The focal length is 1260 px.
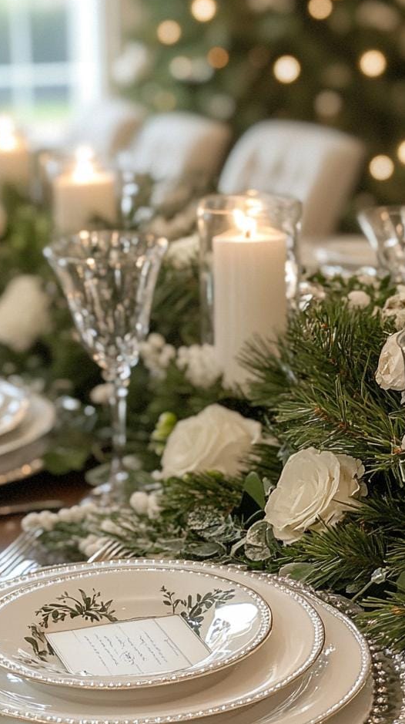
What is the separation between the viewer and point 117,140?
4.10 metres

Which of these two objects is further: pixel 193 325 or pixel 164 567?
pixel 193 325

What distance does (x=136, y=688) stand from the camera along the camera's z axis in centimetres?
63

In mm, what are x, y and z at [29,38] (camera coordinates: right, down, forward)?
(-801, -1497, 5908)

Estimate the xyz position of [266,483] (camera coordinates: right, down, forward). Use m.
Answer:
(0.04, 0.08, 0.88)

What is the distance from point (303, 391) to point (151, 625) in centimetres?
21

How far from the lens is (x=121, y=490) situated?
42.3 inches

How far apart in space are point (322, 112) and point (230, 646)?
4.10 meters

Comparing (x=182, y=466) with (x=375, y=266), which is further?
(x=375, y=266)

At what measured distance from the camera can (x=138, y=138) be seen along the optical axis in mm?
4089

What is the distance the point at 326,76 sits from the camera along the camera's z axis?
4.53 metres

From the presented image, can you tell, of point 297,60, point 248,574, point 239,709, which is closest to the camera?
point 239,709

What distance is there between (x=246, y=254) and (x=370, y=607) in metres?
0.37

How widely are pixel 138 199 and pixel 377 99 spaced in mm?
3075

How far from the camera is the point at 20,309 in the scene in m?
1.49

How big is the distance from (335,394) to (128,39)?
14.8 feet

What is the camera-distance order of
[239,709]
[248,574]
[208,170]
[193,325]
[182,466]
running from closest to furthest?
[239,709] → [248,574] → [182,466] → [193,325] → [208,170]

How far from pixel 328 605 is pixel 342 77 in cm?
401

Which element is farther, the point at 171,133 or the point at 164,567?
the point at 171,133

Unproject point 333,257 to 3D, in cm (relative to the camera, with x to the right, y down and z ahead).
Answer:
(14, -12, 141)

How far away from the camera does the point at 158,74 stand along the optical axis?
4.86 m

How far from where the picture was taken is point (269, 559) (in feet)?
2.75

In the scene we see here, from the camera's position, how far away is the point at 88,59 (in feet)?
19.6
